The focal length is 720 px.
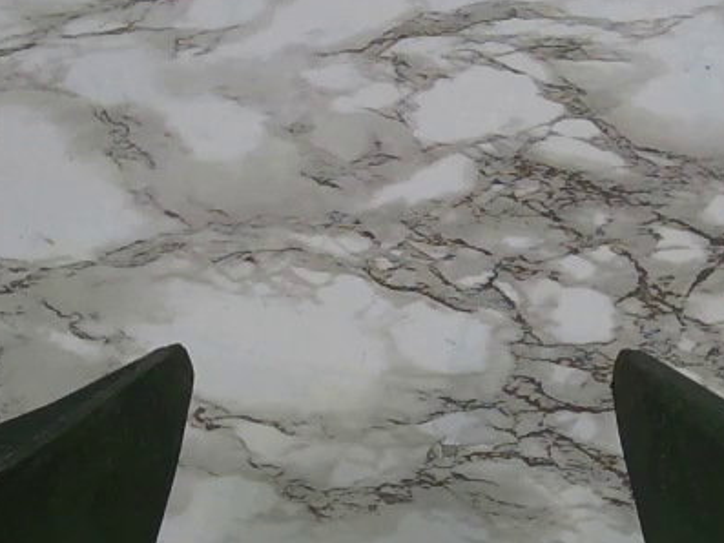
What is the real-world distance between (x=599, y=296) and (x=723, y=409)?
0.413 ft

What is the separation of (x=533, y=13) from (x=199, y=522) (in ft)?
0.786

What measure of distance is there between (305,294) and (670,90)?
0.165 meters

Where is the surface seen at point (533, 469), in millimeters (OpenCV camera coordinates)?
(49, 56, 198)

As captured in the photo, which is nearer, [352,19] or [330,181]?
[330,181]

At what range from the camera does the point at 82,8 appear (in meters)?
0.331

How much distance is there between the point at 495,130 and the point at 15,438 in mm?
209

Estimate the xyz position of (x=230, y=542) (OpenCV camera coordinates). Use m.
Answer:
(-0.035, 0.073, 0.196)

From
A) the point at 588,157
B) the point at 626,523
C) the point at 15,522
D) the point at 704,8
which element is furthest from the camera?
the point at 704,8

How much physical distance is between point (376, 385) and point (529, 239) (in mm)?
73

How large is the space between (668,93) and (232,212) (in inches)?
6.85

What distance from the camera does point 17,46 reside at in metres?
0.320

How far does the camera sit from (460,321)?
22.5 cm

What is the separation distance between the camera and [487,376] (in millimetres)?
215

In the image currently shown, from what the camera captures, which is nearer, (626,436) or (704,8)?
(626,436)

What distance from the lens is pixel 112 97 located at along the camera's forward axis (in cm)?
29.7

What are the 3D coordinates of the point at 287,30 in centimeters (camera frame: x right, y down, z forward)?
(-3.1, -10.4, 31.1)

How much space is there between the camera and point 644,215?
0.791ft

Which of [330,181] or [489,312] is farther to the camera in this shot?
[330,181]

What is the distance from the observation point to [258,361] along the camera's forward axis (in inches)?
8.87

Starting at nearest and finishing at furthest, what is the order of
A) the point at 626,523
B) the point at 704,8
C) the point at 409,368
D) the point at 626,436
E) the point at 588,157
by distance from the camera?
the point at 626,436, the point at 626,523, the point at 409,368, the point at 588,157, the point at 704,8

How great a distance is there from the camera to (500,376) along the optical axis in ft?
0.703

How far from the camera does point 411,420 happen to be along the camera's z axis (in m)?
0.209
